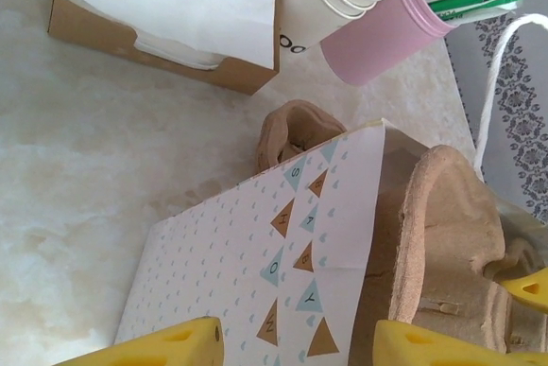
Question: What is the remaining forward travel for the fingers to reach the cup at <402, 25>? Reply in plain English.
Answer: The forward offset of the cup at <402, 25> from the gripper's fingertips along the gripper's pointing direction is 42.0 cm.

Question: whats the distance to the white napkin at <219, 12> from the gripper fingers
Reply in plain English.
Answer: The straight-line distance between the gripper tips and the white napkin at <219, 12> is 36.9 cm.

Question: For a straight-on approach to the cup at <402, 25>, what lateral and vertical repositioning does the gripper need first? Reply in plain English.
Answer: The sideways and vertical offset from the gripper's axis to the cup at <402, 25> is 12.2 cm to the right and 6.7 cm up.

